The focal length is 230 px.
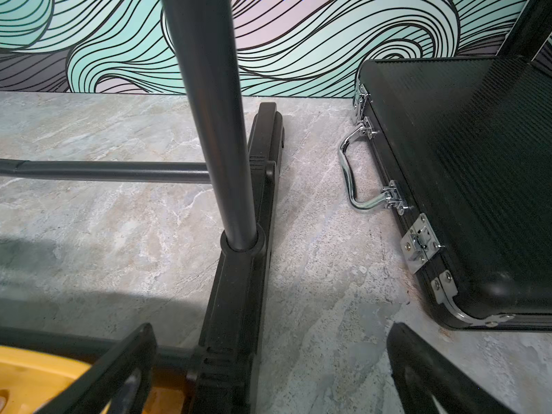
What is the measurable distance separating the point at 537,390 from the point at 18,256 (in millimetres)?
427

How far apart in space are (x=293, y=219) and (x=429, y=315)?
131 mm

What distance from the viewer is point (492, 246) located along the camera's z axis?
151mm

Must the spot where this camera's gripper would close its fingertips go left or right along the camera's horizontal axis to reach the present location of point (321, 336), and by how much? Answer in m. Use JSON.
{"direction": "right", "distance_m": 0.037}

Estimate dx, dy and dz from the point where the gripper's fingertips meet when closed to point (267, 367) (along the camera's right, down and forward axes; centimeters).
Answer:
(-0.3, 5.5, 6.8)

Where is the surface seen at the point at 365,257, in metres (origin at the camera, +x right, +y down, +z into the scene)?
(0.081, 0.043, 0.214)

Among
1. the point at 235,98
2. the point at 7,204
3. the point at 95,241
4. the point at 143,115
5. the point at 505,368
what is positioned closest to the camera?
the point at 235,98

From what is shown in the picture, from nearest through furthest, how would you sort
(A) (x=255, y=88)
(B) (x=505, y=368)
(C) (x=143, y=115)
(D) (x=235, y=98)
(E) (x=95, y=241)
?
(D) (x=235, y=98), (B) (x=505, y=368), (E) (x=95, y=241), (C) (x=143, y=115), (A) (x=255, y=88)

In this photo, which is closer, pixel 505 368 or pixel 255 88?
pixel 505 368

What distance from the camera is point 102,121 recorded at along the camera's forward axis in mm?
354

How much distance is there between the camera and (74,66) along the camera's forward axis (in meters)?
0.43

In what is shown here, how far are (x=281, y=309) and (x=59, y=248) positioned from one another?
0.722 ft

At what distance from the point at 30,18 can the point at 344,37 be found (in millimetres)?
532

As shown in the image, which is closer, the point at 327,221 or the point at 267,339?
the point at 267,339

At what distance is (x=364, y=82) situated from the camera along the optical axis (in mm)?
306

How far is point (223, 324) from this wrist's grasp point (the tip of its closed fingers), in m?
0.06

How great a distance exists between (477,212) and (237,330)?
0.18m

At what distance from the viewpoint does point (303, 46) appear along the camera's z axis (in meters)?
0.38

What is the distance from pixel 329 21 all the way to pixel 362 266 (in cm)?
34.0

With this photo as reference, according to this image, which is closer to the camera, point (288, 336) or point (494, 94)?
point (288, 336)

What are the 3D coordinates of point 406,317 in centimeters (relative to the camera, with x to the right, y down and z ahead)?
(10.1, 8.0, 18.5)

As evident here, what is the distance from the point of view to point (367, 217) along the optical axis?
0.784ft

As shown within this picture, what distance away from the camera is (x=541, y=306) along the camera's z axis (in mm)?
136

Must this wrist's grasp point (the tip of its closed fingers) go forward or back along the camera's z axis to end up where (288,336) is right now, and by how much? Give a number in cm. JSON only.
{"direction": "forward", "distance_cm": 8.0}

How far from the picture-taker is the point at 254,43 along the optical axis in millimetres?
377

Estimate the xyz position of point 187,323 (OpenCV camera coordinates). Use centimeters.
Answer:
(-6.9, 8.5, 18.1)

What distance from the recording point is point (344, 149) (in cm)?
29.1
